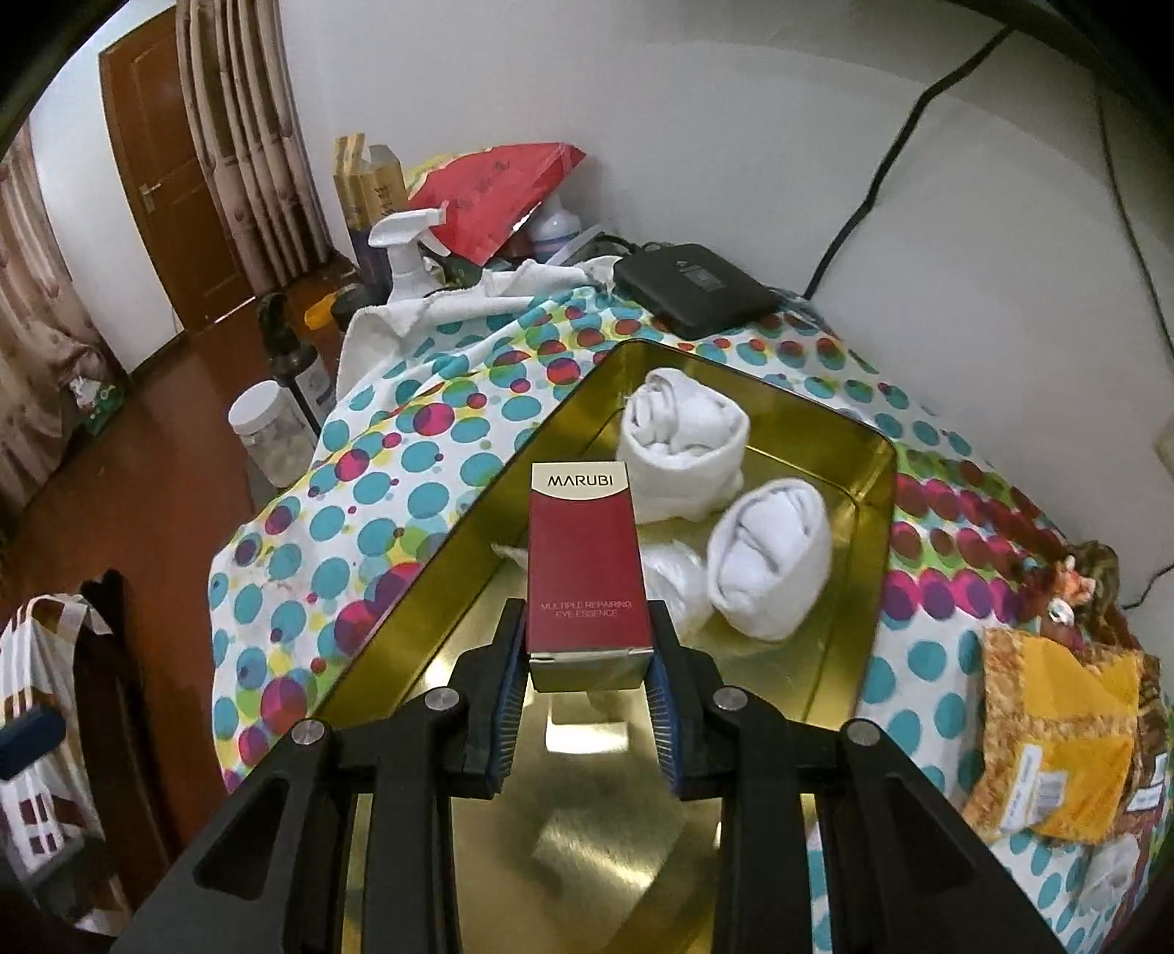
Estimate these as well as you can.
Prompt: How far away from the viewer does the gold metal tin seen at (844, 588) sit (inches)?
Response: Maybe 7.4 inches.

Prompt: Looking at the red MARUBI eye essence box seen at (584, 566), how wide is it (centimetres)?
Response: Around 2.8 centimetres, I'd say.

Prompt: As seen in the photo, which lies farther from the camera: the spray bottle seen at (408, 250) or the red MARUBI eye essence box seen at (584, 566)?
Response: That would be the spray bottle.

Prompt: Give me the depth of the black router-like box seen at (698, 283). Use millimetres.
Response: 323 millimetres or so.

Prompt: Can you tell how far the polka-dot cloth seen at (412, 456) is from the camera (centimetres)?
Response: Close to 25.7 centimetres.

